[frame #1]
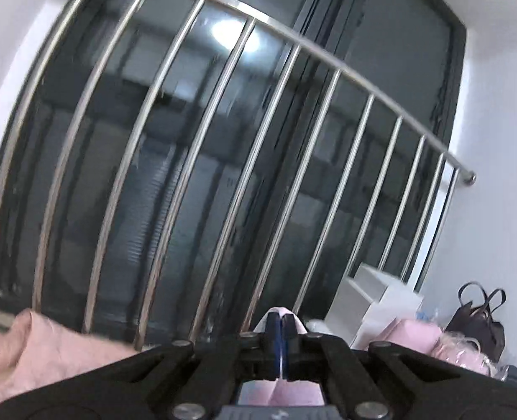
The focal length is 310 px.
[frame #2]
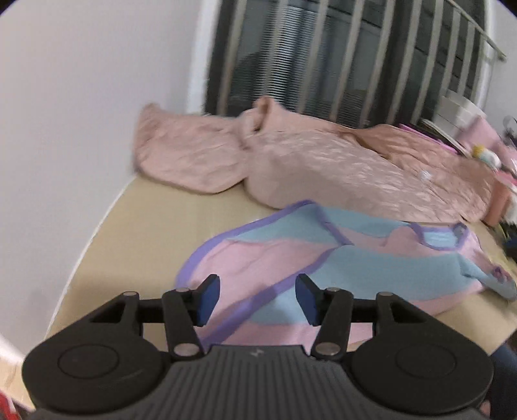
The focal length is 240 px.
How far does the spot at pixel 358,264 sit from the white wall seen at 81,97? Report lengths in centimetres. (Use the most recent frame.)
It comes to 33 centimetres.
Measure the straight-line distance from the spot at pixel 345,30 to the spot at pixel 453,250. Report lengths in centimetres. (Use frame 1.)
Close to 88 centimetres.
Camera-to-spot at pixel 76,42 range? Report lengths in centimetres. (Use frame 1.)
I'd estimate 56 centimetres.
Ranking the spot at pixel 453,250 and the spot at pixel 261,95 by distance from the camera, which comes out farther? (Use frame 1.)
Farther: the spot at pixel 453,250
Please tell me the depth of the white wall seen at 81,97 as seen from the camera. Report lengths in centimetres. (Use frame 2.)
15 centimetres from the camera.
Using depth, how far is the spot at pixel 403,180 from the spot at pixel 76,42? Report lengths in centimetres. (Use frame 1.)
The distance is about 103 centimetres.
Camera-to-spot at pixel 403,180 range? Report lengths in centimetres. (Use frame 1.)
About 96 centimetres from the camera.
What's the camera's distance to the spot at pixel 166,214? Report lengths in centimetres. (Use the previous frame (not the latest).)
The camera is 65 centimetres from the spot at pixel 166,214.
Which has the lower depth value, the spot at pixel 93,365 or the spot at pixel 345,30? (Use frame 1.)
Pretty sure it's the spot at pixel 93,365.
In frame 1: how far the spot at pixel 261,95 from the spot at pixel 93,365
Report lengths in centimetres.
About 75 centimetres.
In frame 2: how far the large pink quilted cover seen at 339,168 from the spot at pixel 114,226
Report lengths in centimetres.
Straight line: 44 centimetres.
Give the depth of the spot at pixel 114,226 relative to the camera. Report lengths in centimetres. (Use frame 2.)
Maybe 24 centimetres.
